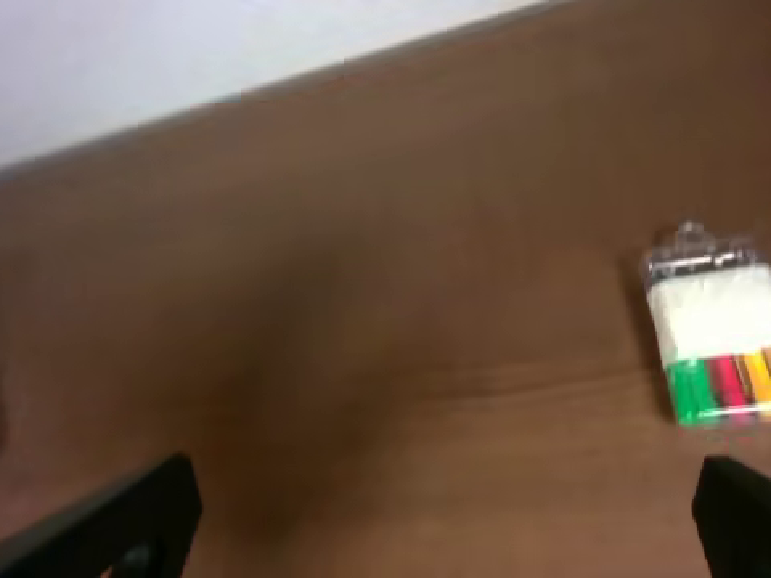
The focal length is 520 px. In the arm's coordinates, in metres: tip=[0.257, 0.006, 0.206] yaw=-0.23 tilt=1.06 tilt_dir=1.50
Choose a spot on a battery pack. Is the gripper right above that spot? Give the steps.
Battery pack: at (723, 341)
Spot straight below the gripper: below the image
Error right in the image ≈ 0.107 m
Error up in the image ≈ 0.112 m
Image right, in the arm's axes = (cos(yaw), sin(yaw)) = (cos(-0.23), sin(-0.23)) = (0.974, -0.228)
Image up, in the arm's axes = (-sin(yaw), cos(yaw)) = (0.228, 0.974)
Move = error right · image right + error up · image up = 0.107 · (0.974, -0.228) + 0.112 · (0.228, 0.974) = (0.130, 0.085) m
New position = tip + move = (0.257, 0.006) + (0.130, 0.085) = (0.387, 0.091) m
Distance to move = √(0.130² + 0.085²) = 0.155 m
Lined up (within 0.02 m)? 0.155 ≥ 0.02, so no
